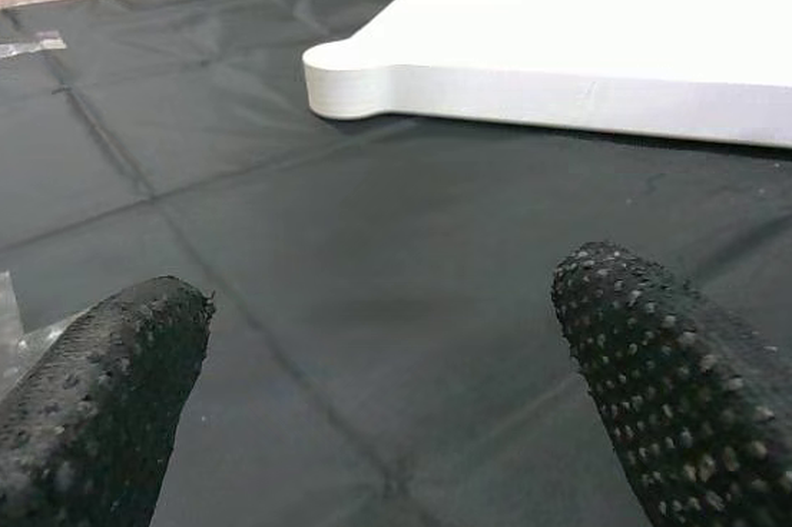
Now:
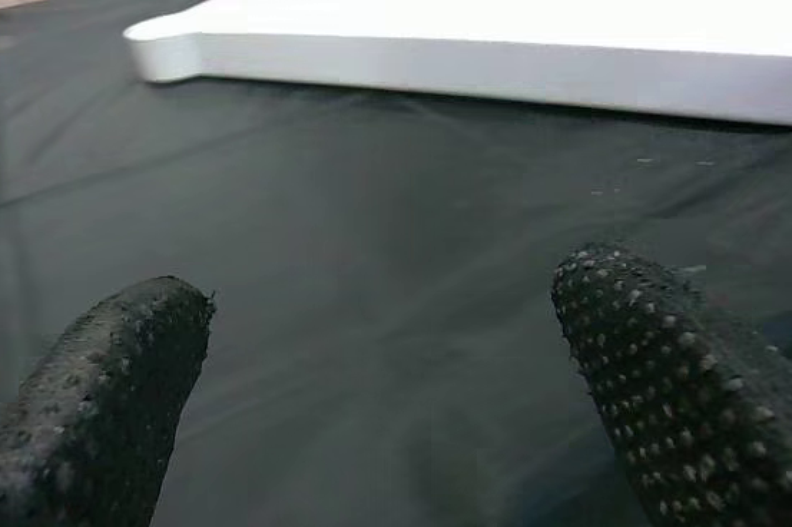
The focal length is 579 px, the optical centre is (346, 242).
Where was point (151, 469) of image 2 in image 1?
on the gripper
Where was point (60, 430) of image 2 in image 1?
on the gripper
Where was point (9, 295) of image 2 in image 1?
[226, 293]
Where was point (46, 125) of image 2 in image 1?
[152, 126]
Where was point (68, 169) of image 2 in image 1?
[208, 170]
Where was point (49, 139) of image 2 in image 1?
[166, 140]
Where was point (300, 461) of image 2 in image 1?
hidden
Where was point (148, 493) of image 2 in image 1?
on the gripper
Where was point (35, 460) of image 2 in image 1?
on the gripper
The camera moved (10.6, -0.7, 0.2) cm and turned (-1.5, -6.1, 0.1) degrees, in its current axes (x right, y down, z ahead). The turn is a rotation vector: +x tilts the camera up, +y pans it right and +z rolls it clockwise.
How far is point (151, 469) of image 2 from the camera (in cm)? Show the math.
Same point in image 1: it moves with the camera, so can't triangulate
Depth by eye ≈ 7.4 cm
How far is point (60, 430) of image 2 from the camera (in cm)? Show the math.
Same point in image 1: it moves with the camera, so can't triangulate
Depth by eye ≈ 5.8 cm
